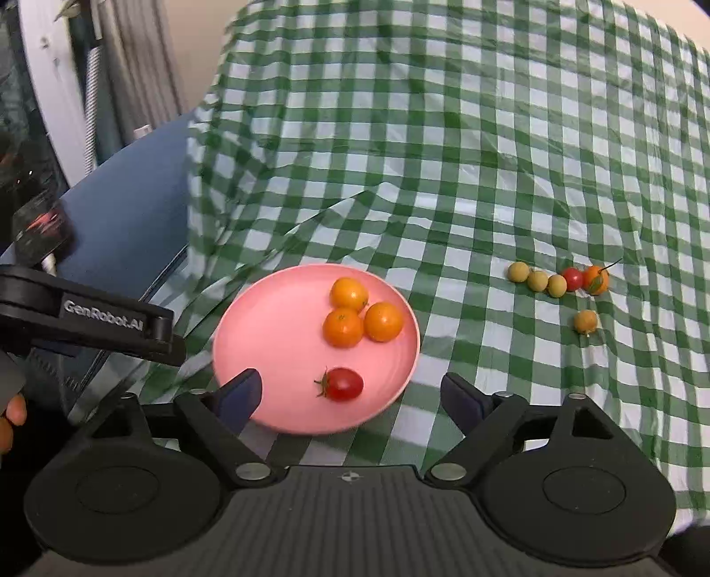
Suppose the length of the pink plate @ (270, 329) minus the length of the small fruit @ (383, 317) came out above zero. Must something have gone wrong? no
If this photo were rotated 90 degrees clockwise, would the tan round fruit @ (518, 271) end up above or below the small fruit @ (383, 317)? below
With the pink plate @ (270, 329) in the right hand and the small fruit @ (383, 317) in the left, each pinched across its width, which hand has the larger gap between its fingers, left arm or right arm? right arm
